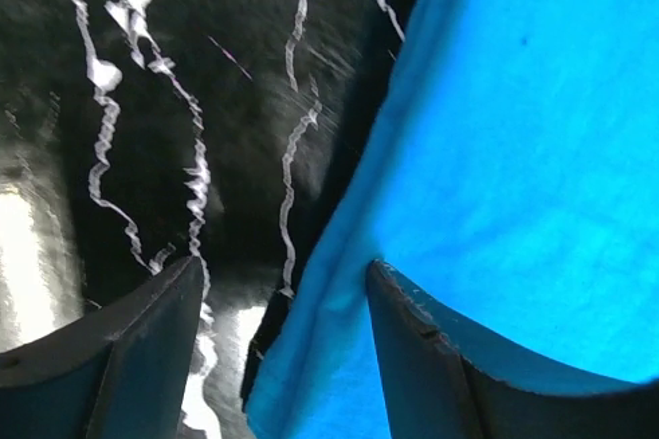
Relative to the hand, does the blue cloth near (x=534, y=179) fall on the left or right?
Right.
